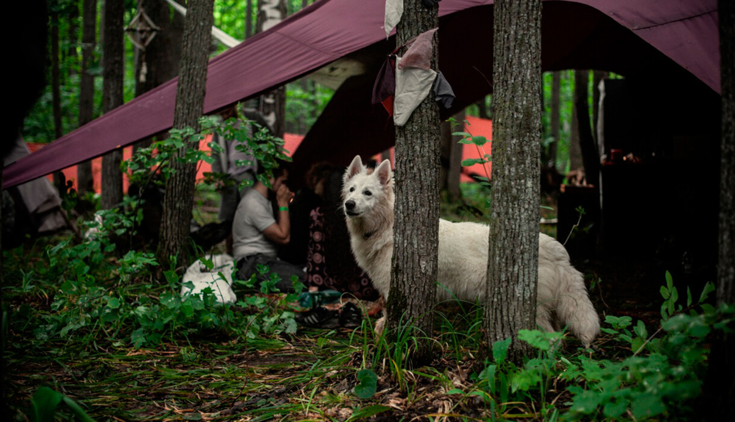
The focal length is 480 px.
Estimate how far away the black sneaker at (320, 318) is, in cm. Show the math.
Opposite edges: (295, 318), (339, 318)
Physical span across the view ≈ 32.1 cm
Apparent span = 339 - 295 = 44 px
Depth = focal length * physical span / apparent span = 480 * 32.1 / 44 = 350.2 cm
